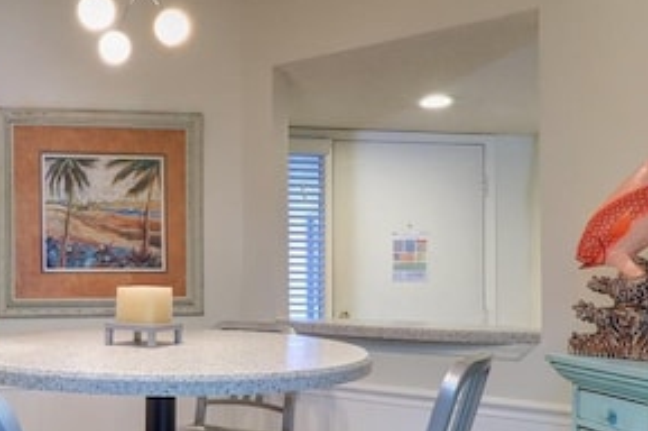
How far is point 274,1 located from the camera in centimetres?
279

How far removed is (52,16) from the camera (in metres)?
2.58

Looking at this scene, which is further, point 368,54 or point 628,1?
point 368,54

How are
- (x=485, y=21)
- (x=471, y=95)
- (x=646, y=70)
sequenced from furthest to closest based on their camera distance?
(x=471, y=95), (x=485, y=21), (x=646, y=70)

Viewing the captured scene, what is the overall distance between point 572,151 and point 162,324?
1.46m

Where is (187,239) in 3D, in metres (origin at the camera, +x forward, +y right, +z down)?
(2.71, -0.60, 0.10)

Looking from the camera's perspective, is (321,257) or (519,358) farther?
(321,257)

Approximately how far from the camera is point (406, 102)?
11.3 feet

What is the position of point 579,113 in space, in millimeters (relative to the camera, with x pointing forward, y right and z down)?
(2243, 748, -297)

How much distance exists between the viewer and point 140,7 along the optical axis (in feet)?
8.86

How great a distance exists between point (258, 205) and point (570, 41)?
1.22m

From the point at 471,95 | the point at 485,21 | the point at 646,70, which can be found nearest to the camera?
the point at 646,70

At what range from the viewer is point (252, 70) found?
2.82m

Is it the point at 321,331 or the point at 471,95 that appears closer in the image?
the point at 321,331

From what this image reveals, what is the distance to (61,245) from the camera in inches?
98.7

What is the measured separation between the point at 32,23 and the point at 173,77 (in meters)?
0.62

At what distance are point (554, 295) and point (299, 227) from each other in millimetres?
1900

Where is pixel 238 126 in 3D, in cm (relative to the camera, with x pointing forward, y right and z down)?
(282, -39, -38)

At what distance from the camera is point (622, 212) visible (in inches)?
69.9

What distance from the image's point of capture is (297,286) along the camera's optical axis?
3831 mm

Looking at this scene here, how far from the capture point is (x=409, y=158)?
4.22 metres

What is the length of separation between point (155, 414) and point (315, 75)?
5.91 ft

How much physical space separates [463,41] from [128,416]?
1936 mm
